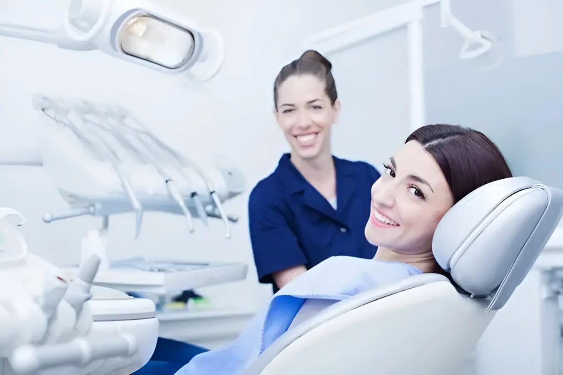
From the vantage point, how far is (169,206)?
5.13ft

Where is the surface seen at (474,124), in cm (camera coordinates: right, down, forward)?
(53, -17, 160)

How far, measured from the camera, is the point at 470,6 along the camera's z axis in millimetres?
1618

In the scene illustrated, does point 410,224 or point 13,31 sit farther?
point 13,31

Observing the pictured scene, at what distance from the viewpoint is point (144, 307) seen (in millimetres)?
1159

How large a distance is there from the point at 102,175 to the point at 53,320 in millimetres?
677

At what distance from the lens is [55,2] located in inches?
57.9

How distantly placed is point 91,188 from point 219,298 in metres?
0.45

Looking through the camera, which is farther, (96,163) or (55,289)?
(96,163)

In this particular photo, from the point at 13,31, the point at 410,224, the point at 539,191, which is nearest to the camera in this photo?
the point at 539,191

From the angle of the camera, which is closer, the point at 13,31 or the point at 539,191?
the point at 539,191

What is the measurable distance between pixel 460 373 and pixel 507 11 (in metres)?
1.05

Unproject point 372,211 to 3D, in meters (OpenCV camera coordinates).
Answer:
(0.16, 0.04, 1.02)

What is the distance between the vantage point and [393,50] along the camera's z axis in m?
1.70

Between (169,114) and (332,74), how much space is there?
1.63ft

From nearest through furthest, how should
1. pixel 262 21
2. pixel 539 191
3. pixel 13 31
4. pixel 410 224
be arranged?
pixel 539 191
pixel 410 224
pixel 13 31
pixel 262 21

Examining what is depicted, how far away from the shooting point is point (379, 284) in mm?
858

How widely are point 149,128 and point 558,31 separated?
1.11 meters

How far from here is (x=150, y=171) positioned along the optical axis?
1.55 metres

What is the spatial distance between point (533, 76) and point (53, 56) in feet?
4.08

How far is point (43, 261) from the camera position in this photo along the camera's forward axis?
990 millimetres

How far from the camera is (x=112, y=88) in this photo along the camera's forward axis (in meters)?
1.53

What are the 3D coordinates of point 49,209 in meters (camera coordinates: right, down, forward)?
(-0.58, 0.05, 1.45)
